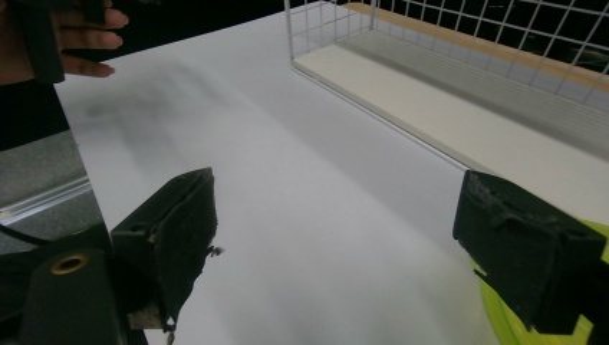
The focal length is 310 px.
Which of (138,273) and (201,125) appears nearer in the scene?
(138,273)

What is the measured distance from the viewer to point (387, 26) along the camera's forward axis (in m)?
0.51

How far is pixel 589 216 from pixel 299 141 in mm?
236

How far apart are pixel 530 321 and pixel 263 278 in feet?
0.56

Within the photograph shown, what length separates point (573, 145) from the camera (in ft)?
0.89

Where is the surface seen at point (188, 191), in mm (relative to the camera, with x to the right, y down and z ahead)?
(-28, 5, 76)

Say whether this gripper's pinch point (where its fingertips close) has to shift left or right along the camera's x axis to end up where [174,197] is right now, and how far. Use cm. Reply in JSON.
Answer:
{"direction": "left", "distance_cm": 3.9}

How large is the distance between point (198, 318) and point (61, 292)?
0.16m

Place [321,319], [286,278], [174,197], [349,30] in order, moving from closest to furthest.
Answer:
[174,197], [321,319], [286,278], [349,30]

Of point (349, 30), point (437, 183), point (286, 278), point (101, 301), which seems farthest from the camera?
point (349, 30)

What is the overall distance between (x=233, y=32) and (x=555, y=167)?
501 mm

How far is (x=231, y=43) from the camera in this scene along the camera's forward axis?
1.662 ft

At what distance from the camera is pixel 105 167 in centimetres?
30.3

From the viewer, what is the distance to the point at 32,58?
0.29 meters

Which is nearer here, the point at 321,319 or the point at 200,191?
the point at 200,191

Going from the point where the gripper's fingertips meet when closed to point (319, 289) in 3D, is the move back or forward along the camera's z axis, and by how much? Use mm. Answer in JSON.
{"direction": "forward", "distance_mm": 92}

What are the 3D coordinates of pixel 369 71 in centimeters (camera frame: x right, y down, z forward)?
(8.2, -12.5, 38.7)

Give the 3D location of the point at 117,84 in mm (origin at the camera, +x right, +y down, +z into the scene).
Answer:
(-257, -121, 427)

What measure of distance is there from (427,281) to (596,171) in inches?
6.80

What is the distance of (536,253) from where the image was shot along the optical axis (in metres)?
0.06

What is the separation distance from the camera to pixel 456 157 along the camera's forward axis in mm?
277

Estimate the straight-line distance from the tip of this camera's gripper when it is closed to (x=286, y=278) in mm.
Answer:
120

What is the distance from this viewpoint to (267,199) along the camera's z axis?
264 mm

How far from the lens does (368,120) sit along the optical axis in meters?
0.34

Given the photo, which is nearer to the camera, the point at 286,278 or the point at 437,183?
the point at 286,278

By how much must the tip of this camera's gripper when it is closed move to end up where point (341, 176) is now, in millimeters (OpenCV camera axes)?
(24, -3, 167)

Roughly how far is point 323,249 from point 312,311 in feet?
0.15
